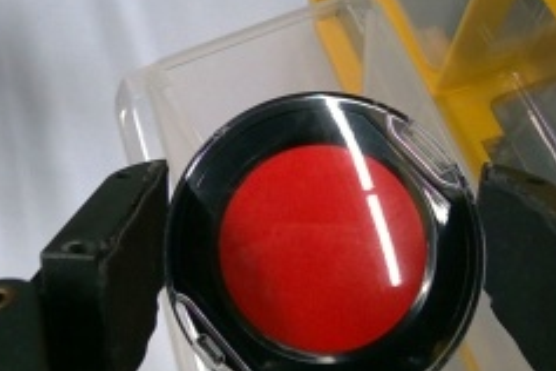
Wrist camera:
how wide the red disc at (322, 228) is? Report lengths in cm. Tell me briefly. Edge to edge, the red disc at (322, 228) spans 3.8 cm.
